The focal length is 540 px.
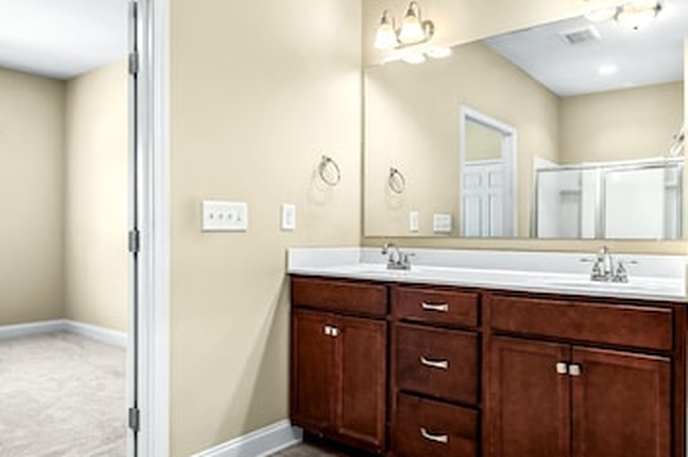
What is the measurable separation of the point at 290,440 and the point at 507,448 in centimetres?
123

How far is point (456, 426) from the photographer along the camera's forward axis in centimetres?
199

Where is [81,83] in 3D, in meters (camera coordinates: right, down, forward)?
(-2.50, -1.42, 5.84)

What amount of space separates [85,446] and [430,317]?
192 cm

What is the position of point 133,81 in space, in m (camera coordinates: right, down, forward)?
(-0.80, -0.58, 2.31)

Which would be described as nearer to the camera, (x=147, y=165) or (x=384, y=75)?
(x=147, y=165)

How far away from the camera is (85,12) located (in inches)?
168

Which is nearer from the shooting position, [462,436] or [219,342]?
[462,436]

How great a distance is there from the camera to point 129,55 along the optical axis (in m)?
2.33

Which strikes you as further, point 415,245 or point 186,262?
point 415,245

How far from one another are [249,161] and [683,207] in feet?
6.13

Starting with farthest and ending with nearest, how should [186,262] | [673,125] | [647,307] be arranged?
[186,262], [673,125], [647,307]

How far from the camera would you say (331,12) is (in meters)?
2.95

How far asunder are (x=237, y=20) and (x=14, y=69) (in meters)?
4.15

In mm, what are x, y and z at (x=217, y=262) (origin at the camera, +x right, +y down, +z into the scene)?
(-516, 151, 2423)

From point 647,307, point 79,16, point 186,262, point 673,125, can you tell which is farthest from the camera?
point 79,16

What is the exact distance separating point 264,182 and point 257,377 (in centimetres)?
91

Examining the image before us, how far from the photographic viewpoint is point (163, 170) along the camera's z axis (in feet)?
7.34

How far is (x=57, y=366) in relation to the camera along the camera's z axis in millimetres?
4579

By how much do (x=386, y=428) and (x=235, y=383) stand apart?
0.71m

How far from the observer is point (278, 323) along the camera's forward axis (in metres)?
2.68

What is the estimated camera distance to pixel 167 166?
7.40 ft

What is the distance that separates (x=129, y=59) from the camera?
91.4 inches
